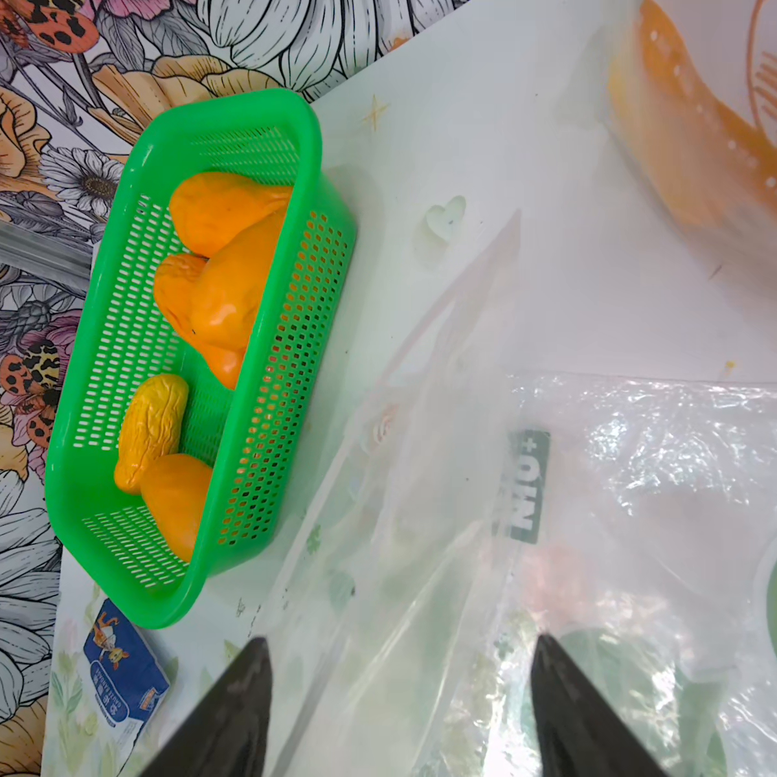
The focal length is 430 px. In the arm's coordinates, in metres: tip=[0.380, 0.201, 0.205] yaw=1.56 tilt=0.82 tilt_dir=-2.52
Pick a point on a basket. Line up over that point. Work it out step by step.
Basket: at (253, 136)
Going straight down, the gripper lands at: (577, 548)
Error right in the picture ≈ -0.213 m
Error up in the picture ≈ 0.291 m
Picture right, in the arm's axes = (cos(yaw), sin(yaw)) = (cos(1.56), sin(1.56)) = (0.011, 1.000)
Picture up, in the arm's axes = (-sin(yaw), cos(yaw)) = (-1.000, 0.011)
Move = error right · picture right + error up · picture up = -0.213 · (0.011, 1.000) + 0.291 · (-1.000, 0.011) = (-0.293, -0.210) m
New position = tip + move = (0.380, 0.201) + (-0.293, -0.210) = (0.087, -0.009) m
Length of the move = √((-0.293)² + (-0.210)²) = 0.360 m
Lined up to begin with (within 0.02 m)? 0.360 ≥ 0.02, so no
